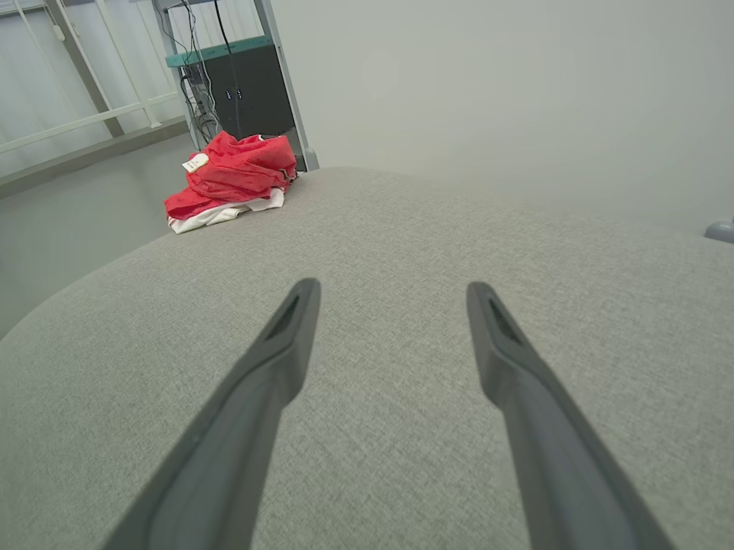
Query: Say how far the point at (320, 201) is from the point at (606, 100). Answer in inches.
Result: 17.5 in.
Query: Which is the more distant of the point at (320, 201) and the point at (348, 156)?
Result: The point at (348, 156).
Query: Say the depth of the point at (606, 100). Answer in inches.
Result: 20.1 in.
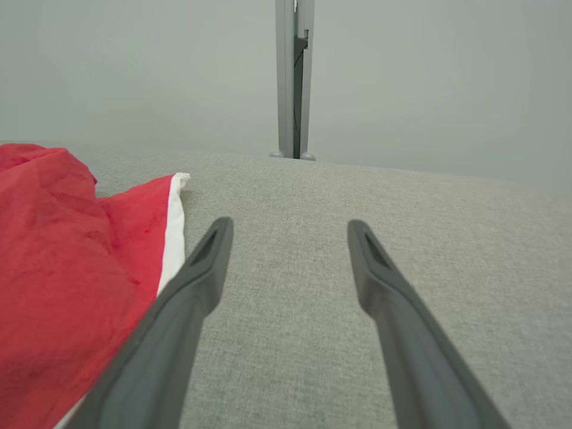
Query: Say how far the point at (86, 373) is from the point at (147, 196). Answer in inches.
Result: 6.7 in.
Query: Which is the more distant of the point at (147, 196) and the point at (86, 373)?
Result: The point at (147, 196).
Query: Say the depth of the point at (281, 56). Answer in inches.
Result: 23.4 in.
